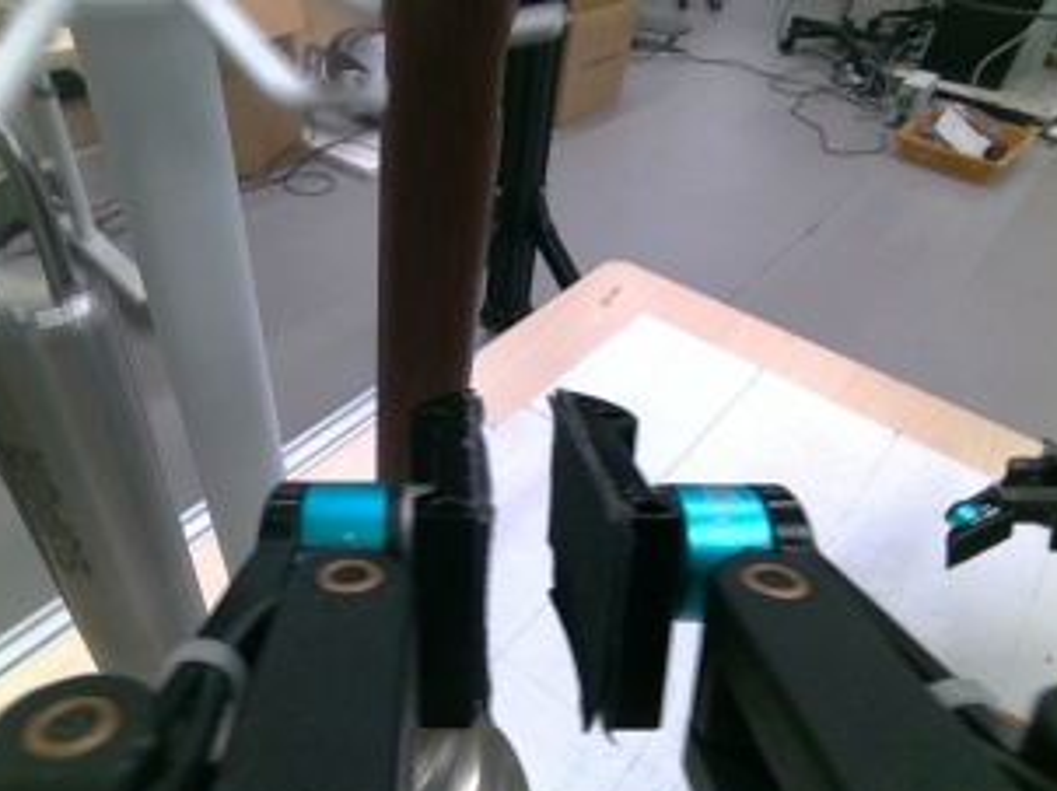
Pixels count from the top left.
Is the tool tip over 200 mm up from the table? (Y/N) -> Y
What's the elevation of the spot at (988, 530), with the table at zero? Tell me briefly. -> Measured up from the table, the spot at (988, 530) is at 119 mm.
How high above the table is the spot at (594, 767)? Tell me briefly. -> Relative to the table, the height of the spot at (594, 767) is 0 mm.
